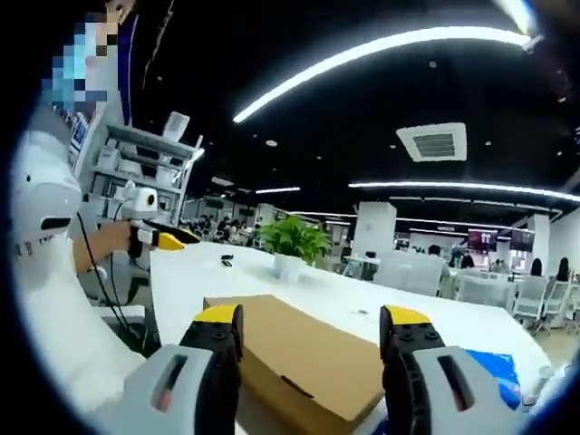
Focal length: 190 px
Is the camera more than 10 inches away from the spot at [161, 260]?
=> Yep.
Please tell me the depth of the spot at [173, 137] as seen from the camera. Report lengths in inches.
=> About 72.4 inches.
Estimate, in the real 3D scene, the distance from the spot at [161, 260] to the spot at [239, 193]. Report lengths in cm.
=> About 539.3 centimetres.
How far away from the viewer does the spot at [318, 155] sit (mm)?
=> About 3653 millimetres.
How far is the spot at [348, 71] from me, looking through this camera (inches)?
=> About 60.6 inches.
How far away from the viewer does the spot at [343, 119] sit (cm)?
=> About 240.1 centimetres.
